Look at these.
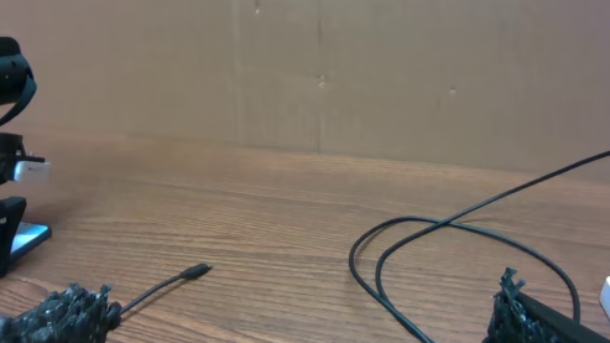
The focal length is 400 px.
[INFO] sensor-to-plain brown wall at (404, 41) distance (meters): 0.565
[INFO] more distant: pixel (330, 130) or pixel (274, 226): pixel (330, 130)
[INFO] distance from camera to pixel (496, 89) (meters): 0.555
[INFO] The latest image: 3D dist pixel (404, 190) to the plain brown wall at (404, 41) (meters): 0.210
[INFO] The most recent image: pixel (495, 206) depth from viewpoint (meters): 0.499
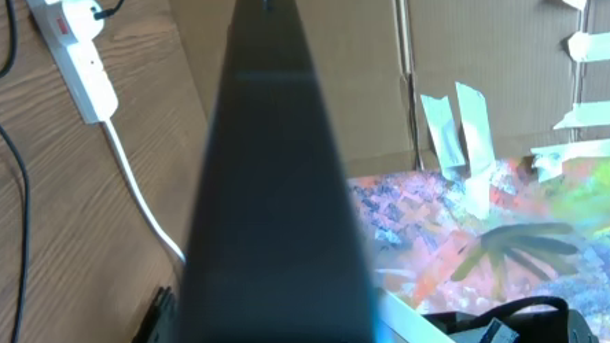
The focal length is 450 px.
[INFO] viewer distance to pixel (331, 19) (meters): 0.869
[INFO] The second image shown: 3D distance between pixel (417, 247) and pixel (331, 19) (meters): 0.583
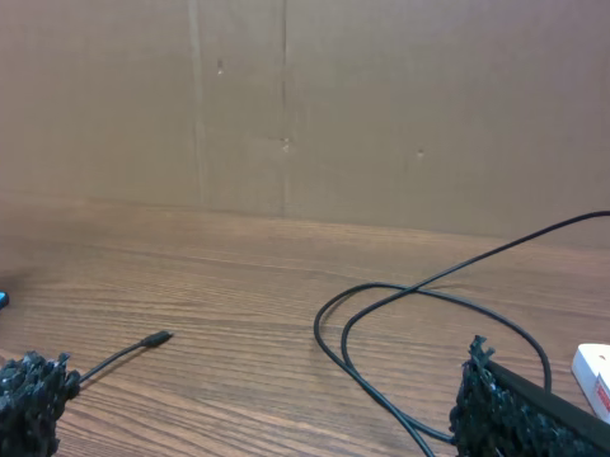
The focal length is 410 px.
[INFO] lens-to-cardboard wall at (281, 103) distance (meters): 0.603
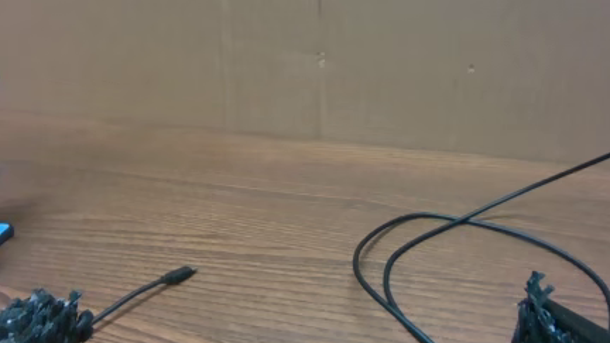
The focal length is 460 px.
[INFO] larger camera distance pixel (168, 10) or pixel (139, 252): pixel (168, 10)
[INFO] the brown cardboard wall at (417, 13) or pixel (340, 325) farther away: brown cardboard wall at (417, 13)
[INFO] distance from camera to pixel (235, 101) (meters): 0.681
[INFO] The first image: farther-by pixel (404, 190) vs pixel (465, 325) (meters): 0.212
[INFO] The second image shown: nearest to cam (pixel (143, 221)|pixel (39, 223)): pixel (39, 223)
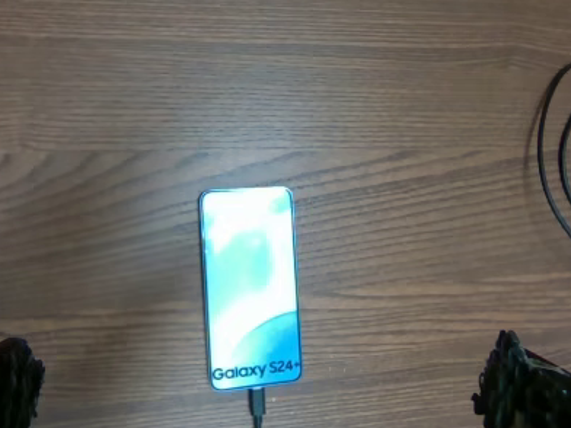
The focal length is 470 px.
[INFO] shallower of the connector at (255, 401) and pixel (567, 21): connector at (255, 401)
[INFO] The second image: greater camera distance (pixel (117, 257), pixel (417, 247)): pixel (417, 247)
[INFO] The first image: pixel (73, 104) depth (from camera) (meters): 0.784
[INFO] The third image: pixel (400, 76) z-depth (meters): 0.559
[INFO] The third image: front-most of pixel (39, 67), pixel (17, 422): pixel (17, 422)
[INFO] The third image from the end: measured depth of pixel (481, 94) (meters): 0.548
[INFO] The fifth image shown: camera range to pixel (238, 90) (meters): 0.388
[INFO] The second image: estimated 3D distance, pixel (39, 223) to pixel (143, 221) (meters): 0.214
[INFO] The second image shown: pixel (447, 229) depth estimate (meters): 1.081
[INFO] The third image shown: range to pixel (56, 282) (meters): 0.474
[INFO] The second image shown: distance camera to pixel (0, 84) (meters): 0.435
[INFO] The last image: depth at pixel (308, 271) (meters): 0.400
